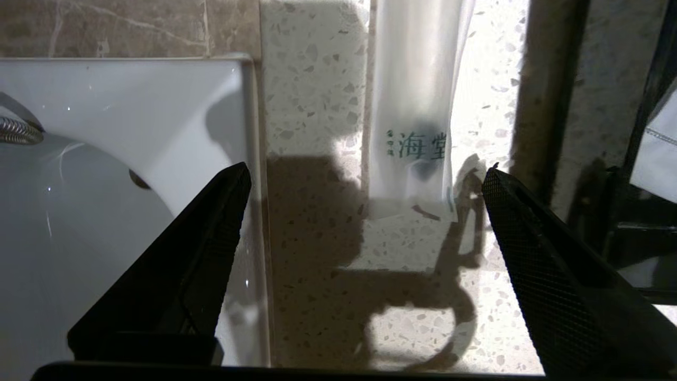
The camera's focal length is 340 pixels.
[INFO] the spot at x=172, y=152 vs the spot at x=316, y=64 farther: The spot at x=172, y=152
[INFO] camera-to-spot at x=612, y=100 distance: 12.1 cm
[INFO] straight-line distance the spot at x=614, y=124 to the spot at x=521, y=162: 3.3 cm
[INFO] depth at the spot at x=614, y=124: 12.3 cm
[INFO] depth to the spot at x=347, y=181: 14.1 cm
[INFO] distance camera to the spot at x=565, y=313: 8.1 cm
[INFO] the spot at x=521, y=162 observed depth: 13.5 cm
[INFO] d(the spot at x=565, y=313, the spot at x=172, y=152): 45.5 cm
